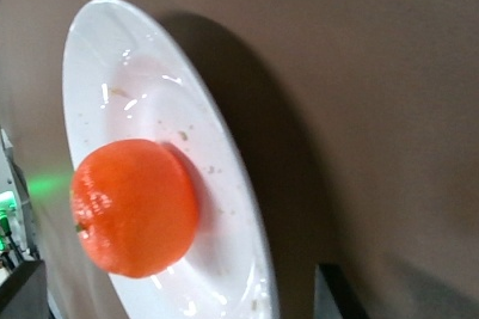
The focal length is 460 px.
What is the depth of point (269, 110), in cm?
17.9
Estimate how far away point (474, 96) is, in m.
0.11
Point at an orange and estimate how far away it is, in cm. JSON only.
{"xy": [134, 202], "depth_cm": 21.5}
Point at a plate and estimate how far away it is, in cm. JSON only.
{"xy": [203, 316], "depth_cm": 24.7}
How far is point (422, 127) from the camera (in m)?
0.13
